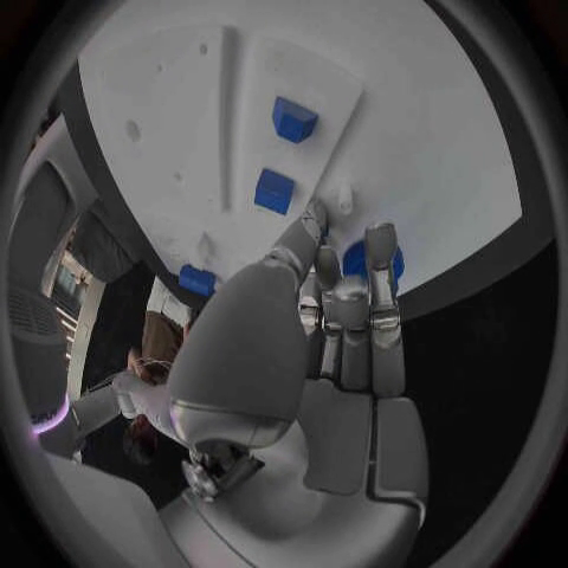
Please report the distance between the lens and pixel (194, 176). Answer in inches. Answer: The camera is 4.1 in from pixel (194, 176).
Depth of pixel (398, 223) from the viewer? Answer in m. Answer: Approximately 0.106 m.
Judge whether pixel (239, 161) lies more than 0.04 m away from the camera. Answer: yes
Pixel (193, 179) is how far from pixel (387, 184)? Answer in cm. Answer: approx 14.3 cm
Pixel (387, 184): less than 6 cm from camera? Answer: no
